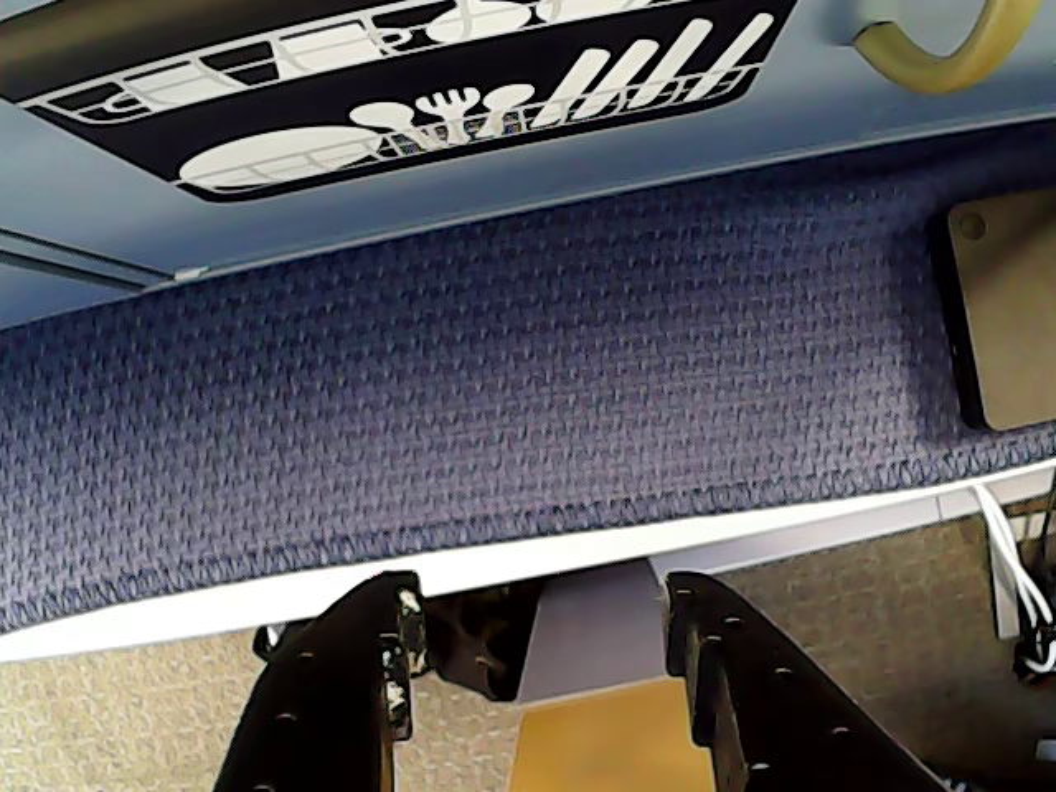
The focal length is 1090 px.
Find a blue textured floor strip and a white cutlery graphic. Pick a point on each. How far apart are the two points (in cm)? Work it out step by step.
Blue textured floor strip: pixel (497, 378), depth: about 28.8 cm
White cutlery graphic: pixel (446, 106), depth: about 19.8 cm
Offset in the image plane: about 5.0 cm
Depth offset = 28.8 - 19.8 = 9.0 cm
Straight-line distance = sqrt(offset in the image plane^2 + depth offset^2) = sqrt(5.0^2 + 9.0^2) = 10.3 cm
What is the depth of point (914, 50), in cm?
19.6
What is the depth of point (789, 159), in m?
0.28
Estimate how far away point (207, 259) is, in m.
0.27
